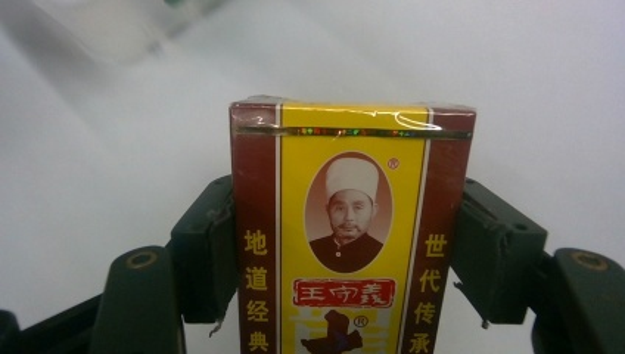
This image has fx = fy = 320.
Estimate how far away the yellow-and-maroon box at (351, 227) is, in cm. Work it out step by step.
True span ~ 5.5 cm
Opposite edges: (236, 223), (452, 231)
Span in the image = sqrt((452 - 236)**2 + (231 - 223)**2) = 216 px
Distance from the camera = focal length * true span / span in the image = 320 * 5.5 / 216 = 8.1 cm
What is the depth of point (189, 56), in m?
0.20
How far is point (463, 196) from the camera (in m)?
0.09
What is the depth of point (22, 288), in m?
0.16
